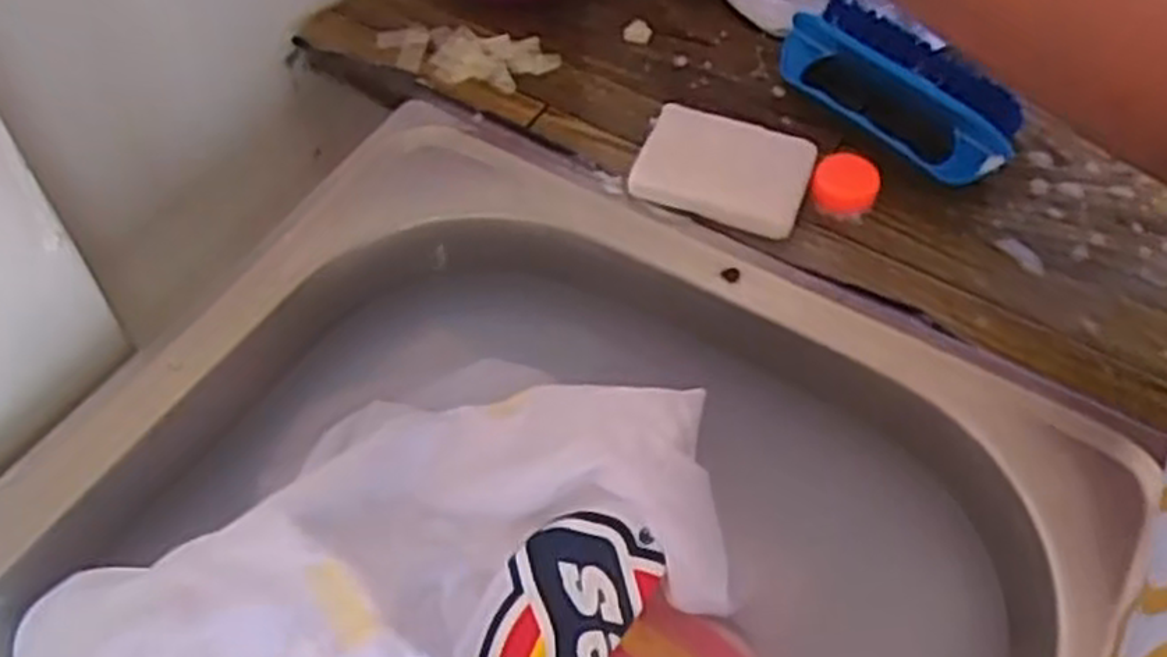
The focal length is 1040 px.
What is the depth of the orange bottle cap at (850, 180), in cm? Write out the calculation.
Edges: (810, 185), (881, 185)
True span: about 3.4 cm
Span in pixels = 881 - 810 = 71 px
Distance = focal length * true span / span in pixels = 1040 * 3.4 / 71 = 49.8 cm
